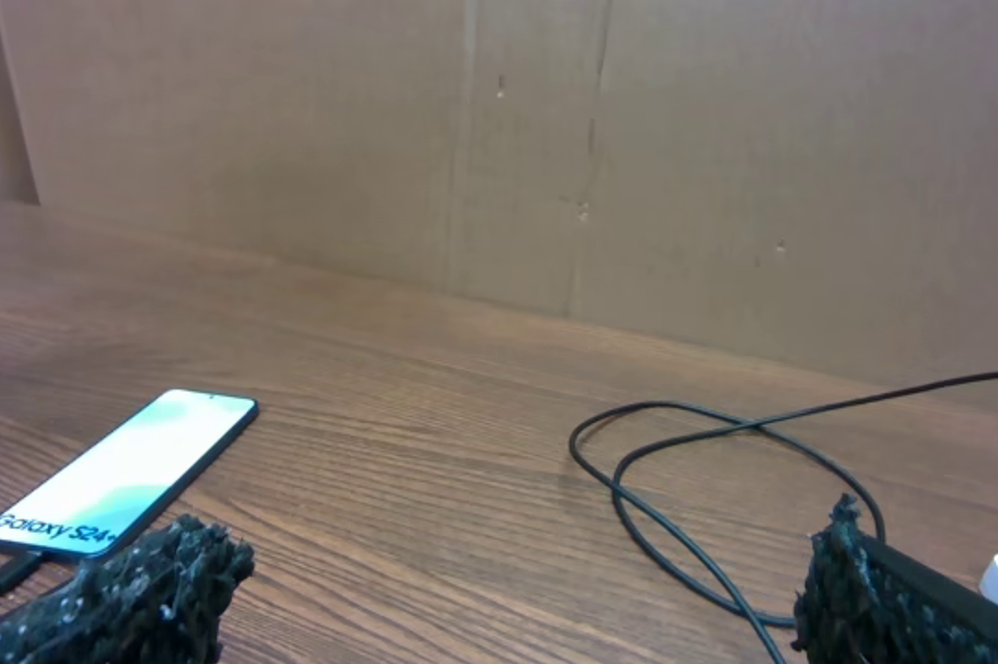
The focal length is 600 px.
<question>Which side of the fingers is the phone seen at <80, 516> on, and how far over? I need it in cm. Use a full sentence.</question>
<answer>The left/right displacement of the phone seen at <80, 516> relative to the tool tip is 24.8 cm left.</answer>
<question>Suppose you drive the end effector forward by 30 cm. Would you still come up short of the phone seen at <80, 516>? Answer yes or no.</question>
<answer>no</answer>
